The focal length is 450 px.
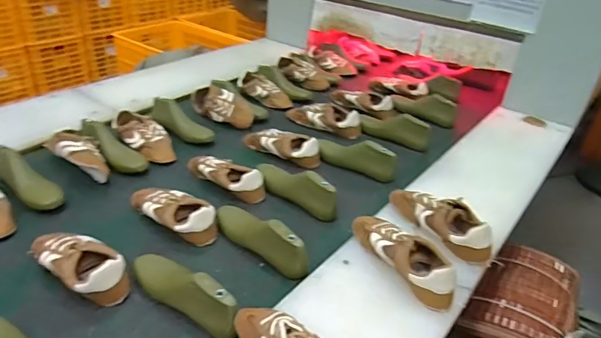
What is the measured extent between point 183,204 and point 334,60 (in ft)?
3.78

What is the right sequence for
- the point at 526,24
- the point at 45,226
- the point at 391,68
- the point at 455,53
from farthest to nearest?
the point at 391,68 → the point at 455,53 → the point at 526,24 → the point at 45,226

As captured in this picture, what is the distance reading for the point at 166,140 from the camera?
1.23m

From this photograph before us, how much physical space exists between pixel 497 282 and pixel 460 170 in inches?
12.01

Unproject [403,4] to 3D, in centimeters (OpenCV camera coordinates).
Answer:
(37.9, -60.6, 169.8)

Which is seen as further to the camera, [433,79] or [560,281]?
[433,79]

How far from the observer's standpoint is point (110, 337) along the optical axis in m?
0.73

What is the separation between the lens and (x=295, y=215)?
1.06 meters

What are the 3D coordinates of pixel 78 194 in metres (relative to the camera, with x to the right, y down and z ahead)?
(-0.533, 0.061, 1.059)

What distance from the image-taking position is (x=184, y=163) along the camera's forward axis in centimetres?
119.7

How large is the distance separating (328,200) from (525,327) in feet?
1.60

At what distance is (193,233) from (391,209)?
17.39 inches

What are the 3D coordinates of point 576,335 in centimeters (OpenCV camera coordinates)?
(56.6, 34.4, 94.0)

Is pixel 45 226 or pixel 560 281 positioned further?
pixel 560 281

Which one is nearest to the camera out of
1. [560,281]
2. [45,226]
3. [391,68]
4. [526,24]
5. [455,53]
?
[45,226]

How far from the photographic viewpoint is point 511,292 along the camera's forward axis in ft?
3.38

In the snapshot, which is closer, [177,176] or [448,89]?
[177,176]

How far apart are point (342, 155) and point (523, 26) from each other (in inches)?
29.84

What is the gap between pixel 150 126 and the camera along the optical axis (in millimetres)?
1236

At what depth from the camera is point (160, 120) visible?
51.43 inches

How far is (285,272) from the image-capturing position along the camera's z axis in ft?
2.88

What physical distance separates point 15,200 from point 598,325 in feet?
6.16

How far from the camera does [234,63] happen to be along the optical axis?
1708 millimetres
